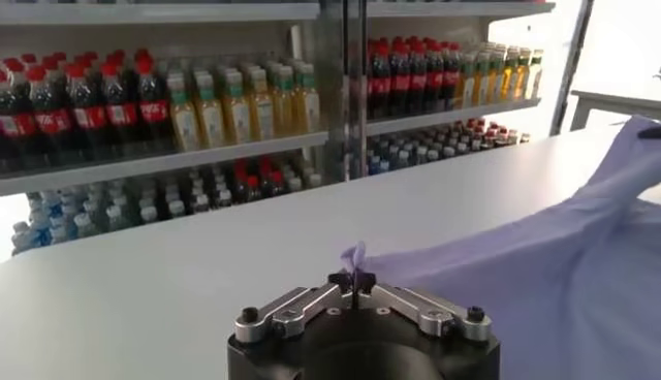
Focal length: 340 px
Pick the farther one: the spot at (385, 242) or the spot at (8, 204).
the spot at (8, 204)
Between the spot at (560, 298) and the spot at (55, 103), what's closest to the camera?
the spot at (560, 298)
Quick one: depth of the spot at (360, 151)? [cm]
approx. 100.4 centimetres
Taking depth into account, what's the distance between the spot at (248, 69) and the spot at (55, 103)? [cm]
approx. 46.4 centimetres
